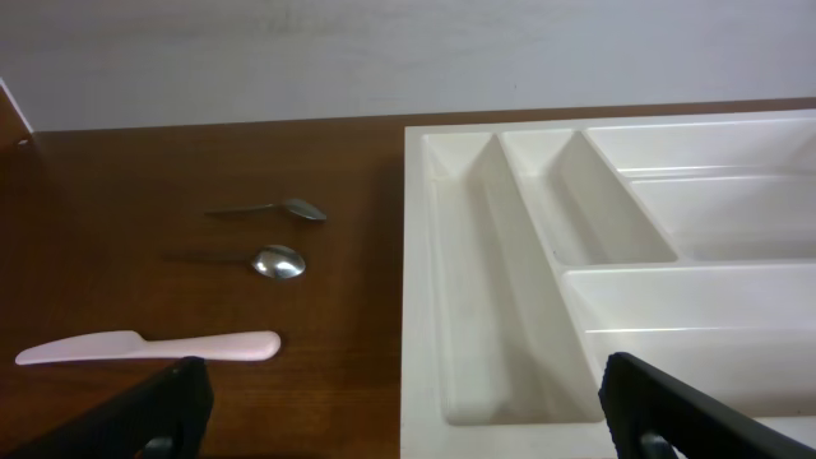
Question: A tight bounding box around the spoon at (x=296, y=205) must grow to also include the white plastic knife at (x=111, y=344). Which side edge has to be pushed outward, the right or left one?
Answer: Left

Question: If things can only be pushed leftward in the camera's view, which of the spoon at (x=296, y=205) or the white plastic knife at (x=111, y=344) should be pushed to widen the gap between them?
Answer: The white plastic knife

